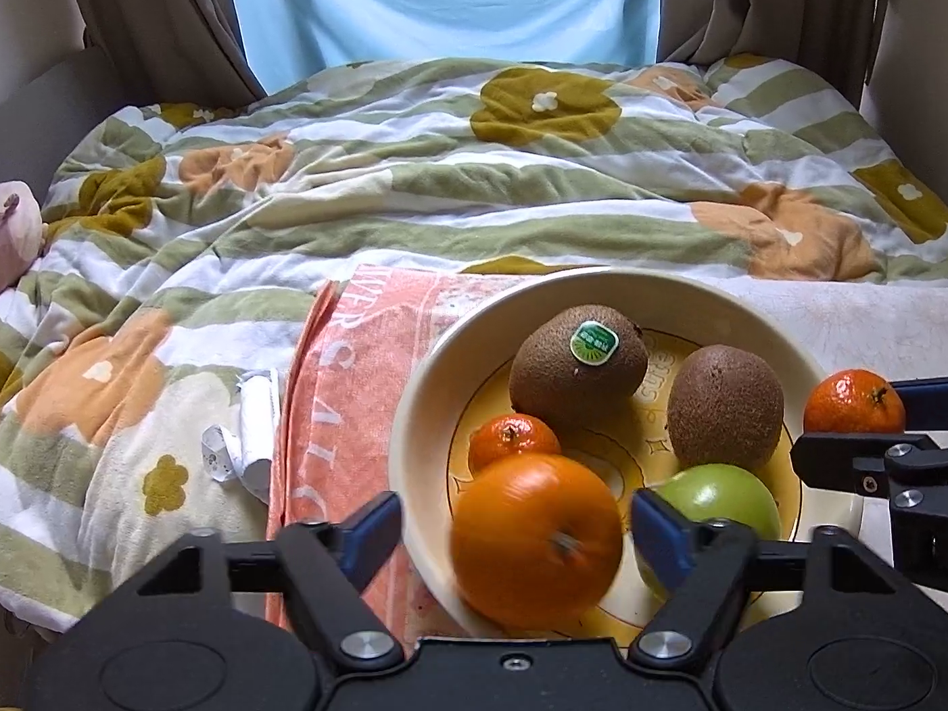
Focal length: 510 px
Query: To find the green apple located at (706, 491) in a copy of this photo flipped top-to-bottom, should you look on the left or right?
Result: right
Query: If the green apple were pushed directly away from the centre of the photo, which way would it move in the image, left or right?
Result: right
